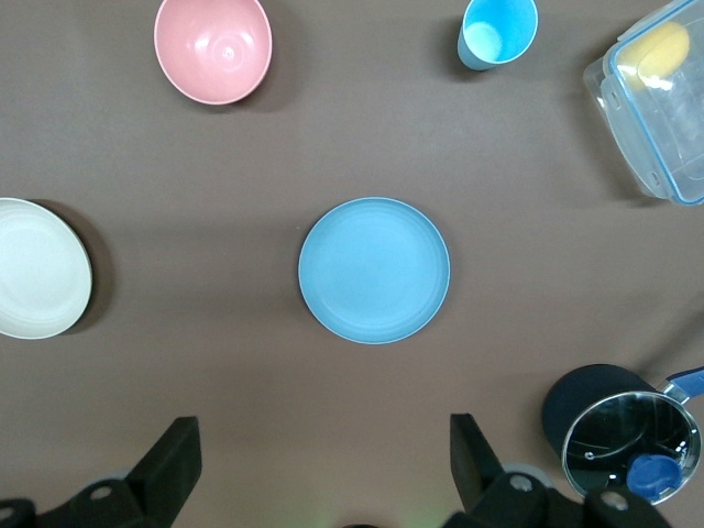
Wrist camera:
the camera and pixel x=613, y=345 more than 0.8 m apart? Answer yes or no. no
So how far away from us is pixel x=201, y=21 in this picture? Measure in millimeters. Pixel x=201, y=21 sits 500 mm from the camera.
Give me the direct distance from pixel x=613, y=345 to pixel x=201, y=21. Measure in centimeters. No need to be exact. The real-world distance between pixel x=613, y=345 and pixel x=201, y=21 is approximately 68 cm.
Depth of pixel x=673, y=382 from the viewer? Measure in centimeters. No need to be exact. The z-distance from the camera to pixel x=673, y=382 is 53 cm.
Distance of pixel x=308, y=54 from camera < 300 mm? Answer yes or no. no
